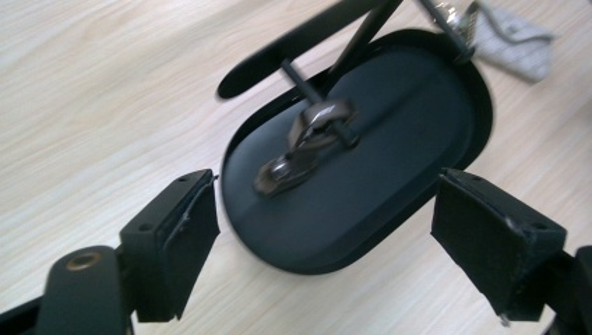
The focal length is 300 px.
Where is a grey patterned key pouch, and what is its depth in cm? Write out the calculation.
Location: (510, 42)
Opposite edges: (461, 19), (549, 60)
Apparent span = √((549 - 461)² + (60 - 19)²) = 97 px
Real span ≈ 11.3 cm
Distance from the camera = focal length × real span / apparent span = 300 × 11.3 / 97 = 34.9 cm
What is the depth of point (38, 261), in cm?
23.2
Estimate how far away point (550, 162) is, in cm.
34.5
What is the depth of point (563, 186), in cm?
34.2
